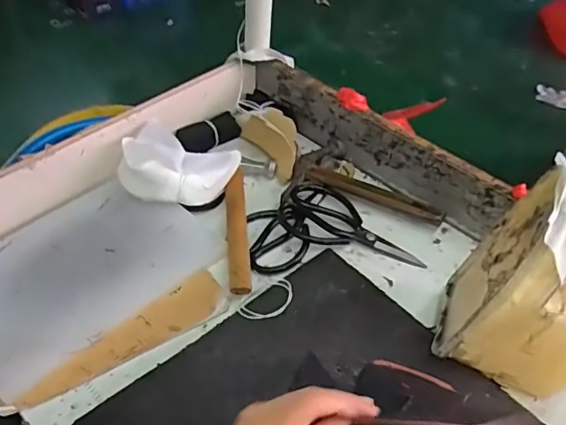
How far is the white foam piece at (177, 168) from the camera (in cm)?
67.3
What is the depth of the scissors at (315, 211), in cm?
64.5
